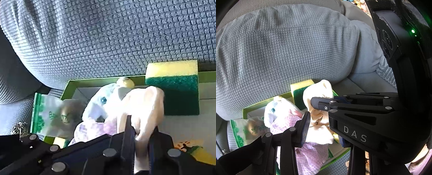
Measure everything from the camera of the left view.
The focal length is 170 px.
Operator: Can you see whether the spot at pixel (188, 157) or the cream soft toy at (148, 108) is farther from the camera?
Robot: the cream soft toy at (148, 108)
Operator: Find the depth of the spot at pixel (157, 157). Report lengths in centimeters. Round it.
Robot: roughly 8 centimeters
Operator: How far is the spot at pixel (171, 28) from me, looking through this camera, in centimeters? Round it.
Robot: roughly 17 centimeters
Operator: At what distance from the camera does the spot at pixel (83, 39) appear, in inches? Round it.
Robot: roughly 9 inches
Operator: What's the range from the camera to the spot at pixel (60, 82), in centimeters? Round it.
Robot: roughly 33 centimeters
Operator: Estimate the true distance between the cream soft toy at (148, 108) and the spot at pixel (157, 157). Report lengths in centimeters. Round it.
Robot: roughly 3 centimeters
